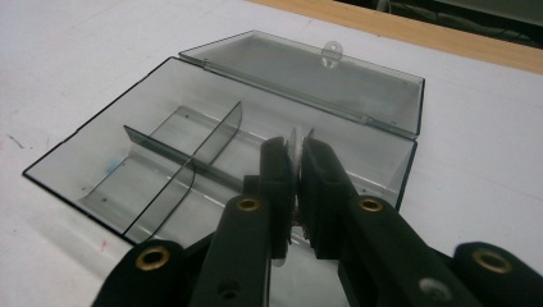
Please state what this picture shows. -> The picture shows a black gripper positioned over an open, transparent plastic box with dividers on a white surface.
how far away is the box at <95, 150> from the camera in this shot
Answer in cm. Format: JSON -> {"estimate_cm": 18.0}
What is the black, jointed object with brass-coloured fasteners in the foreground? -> A robotic gripper
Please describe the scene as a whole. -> A smoky, transparent plastic case lies with its hinged lid open on a white, slightly marked surface, and thin dividers split part of its interior into compartments. The dark fingers of a gripper extend over the case from the bottom of the view. A wood-coloured edge runs along the far side of the surface, with a darker area beyond it.
